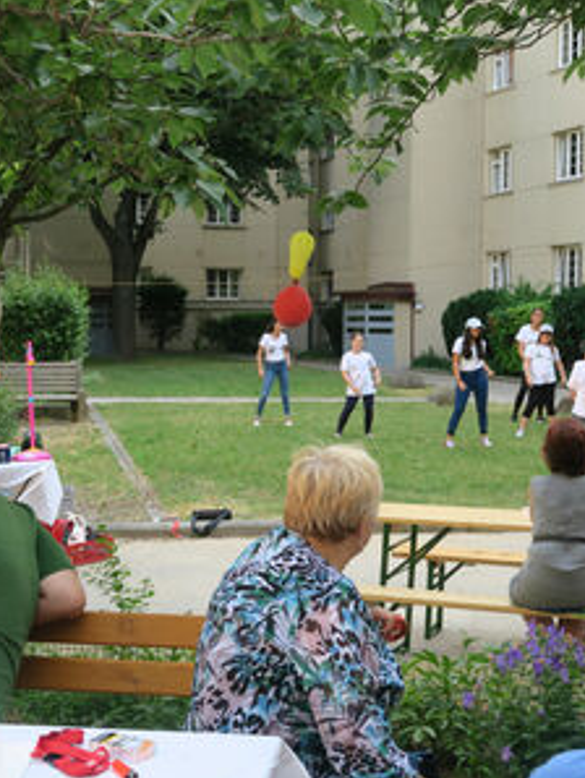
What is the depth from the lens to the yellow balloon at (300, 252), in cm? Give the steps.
Edge pixels: (302, 230), (300, 280)
True size across the line of sight ≈ 29.5 cm
Size in pixels = sqrt((302 - 300)^2 + (280 - 230)^2) = 50 px
Focal length ≈ 1170 px
Distance = focal length * true size / size in pixels = 1170 * 29.5 / 50 = 690.3 cm
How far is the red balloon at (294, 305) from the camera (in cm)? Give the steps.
Edge pixels: (292, 284), (292, 328)
True size across the line of sight ≈ 27.8 cm
Size in pixels = 328 - 284 = 44 px
Distance = focal length * true size / size in pixels = 1170 * 27.8 / 44 = 739.2 cm
